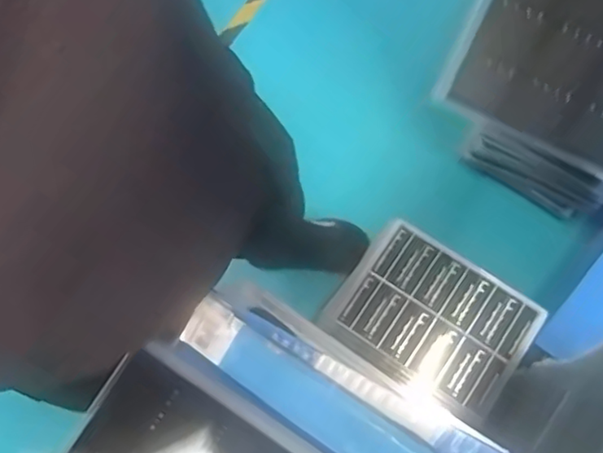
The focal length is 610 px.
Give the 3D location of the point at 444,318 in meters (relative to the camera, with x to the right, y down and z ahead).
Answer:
(0.221, 0.143, 0.932)

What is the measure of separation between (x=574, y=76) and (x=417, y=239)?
44.2 cm

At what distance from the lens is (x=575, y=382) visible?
0.673 m

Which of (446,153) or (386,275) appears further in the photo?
(446,153)

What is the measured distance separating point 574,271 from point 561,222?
177 mm

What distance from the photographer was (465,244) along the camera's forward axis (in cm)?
118.1

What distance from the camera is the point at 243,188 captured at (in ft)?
1.522

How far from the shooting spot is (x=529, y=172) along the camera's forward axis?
3.930ft

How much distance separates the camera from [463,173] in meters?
1.221

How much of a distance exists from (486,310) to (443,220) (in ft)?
0.990

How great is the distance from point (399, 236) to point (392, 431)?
19.65 inches

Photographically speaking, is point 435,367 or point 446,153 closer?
point 435,367

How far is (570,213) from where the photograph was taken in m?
1.235

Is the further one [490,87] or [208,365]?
[490,87]

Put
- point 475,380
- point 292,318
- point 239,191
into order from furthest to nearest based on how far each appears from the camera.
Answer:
point 475,380 → point 292,318 → point 239,191

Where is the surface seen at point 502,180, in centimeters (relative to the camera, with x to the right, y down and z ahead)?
(42.3, -9.7, 127.1)

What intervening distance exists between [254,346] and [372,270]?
0.458 meters

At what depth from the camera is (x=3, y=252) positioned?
0.298m

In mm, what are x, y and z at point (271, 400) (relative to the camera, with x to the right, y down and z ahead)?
(-25, 148, 520)

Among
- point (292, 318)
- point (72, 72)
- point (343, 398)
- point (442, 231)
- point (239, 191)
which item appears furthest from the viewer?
point (442, 231)

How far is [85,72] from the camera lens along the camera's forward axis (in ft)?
0.912

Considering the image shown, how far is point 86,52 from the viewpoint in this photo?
0.882 ft
